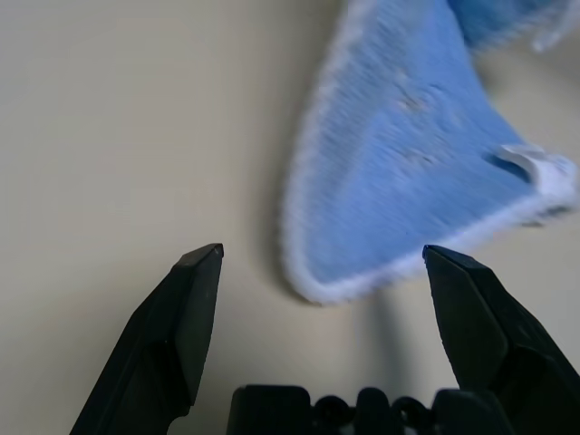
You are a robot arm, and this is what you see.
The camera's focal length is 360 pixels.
viewer distance to the point at (82, 188)	14.6 cm
camera-to-point at (209, 281) distance	10.8 cm
estimated depth of the point at (130, 76)	18.9 cm
the point at (170, 91) distance from viewpoint	18.7 cm
depth at the point at (107, 233)	13.7 cm
more remote of the point at (465, 261) and the point at (418, 261)	the point at (418, 261)
